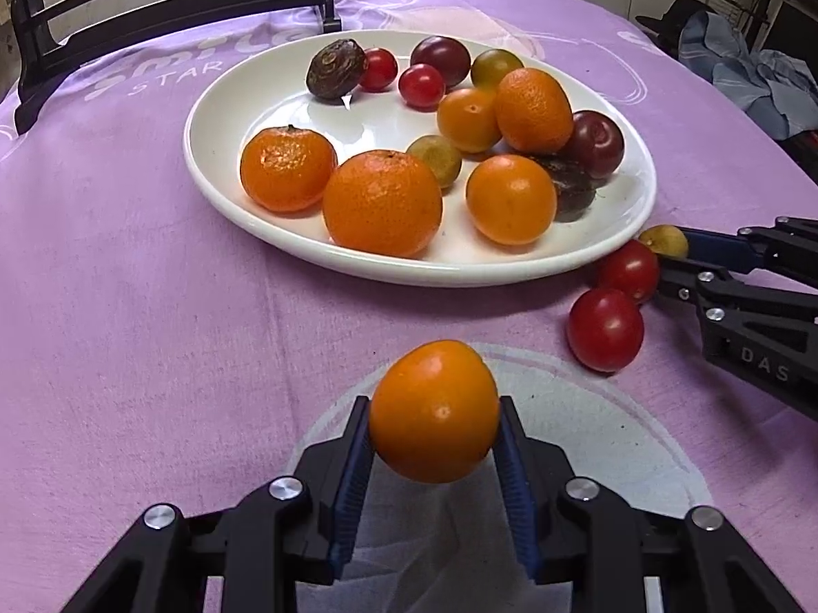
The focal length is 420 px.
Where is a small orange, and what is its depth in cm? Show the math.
Pixel: (433, 410)
Opposite edges: (379, 454), (492, 376)
Size in the image = √((492 - 379)² + (454 - 376)²) = 137 px
Physical size ≈ 3.5 cm
Depth = focal length · physical size / size in the image = 420 · 3.5 / 137 = 10.7 cm
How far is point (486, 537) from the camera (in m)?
0.118
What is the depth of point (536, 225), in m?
0.163
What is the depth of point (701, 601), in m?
0.045
